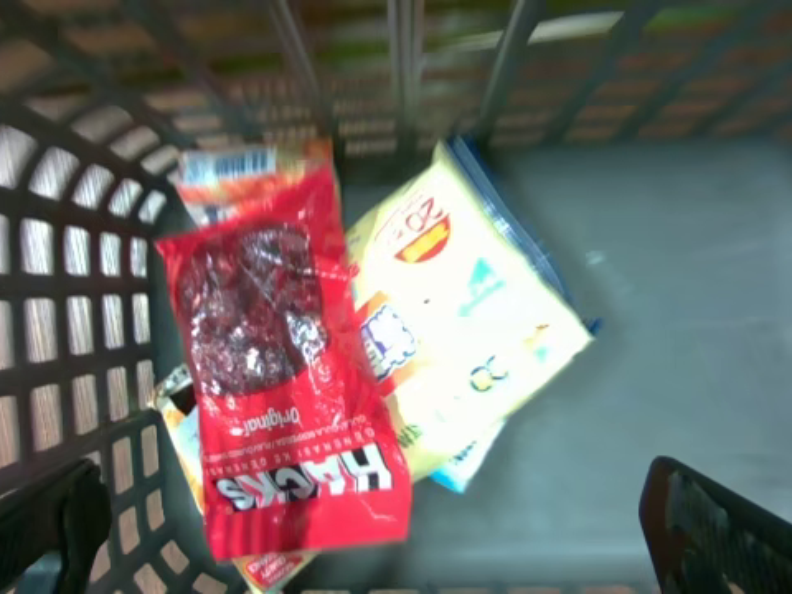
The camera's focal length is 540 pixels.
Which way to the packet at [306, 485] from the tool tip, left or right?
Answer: left
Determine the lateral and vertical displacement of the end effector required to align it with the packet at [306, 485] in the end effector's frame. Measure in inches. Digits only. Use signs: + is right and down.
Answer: -1.2, 4.1
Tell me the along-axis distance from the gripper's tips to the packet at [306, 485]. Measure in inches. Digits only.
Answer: 4.0
